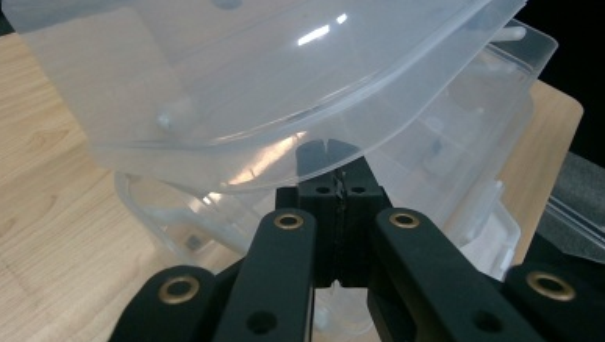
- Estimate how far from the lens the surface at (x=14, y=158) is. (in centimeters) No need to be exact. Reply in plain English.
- From the lens, the surface at (x=14, y=158) is about 30cm away.
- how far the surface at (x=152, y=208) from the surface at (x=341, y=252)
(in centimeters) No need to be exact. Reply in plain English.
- The direct distance between the surface at (x=152, y=208) and the surface at (x=341, y=252) works out to 25cm.
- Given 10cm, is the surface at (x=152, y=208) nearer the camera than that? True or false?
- false
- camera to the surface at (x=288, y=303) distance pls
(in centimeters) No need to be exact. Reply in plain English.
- Measured from the camera, the surface at (x=288, y=303) is 5cm away.
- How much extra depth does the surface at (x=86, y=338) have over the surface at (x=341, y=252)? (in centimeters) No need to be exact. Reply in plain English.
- From the viewpoint, the surface at (x=86, y=338) is farther than the surface at (x=341, y=252) by approximately 14cm.
